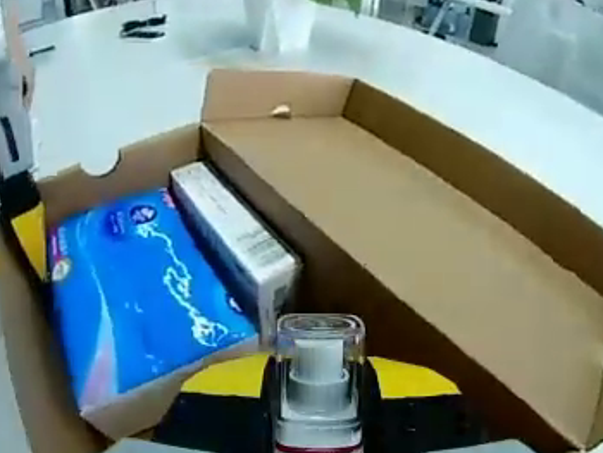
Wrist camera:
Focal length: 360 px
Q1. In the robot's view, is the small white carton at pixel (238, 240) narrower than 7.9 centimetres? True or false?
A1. True.

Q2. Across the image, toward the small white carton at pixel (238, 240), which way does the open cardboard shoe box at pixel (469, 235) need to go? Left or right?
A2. Left.

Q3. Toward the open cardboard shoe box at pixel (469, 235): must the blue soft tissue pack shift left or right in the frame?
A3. Right.

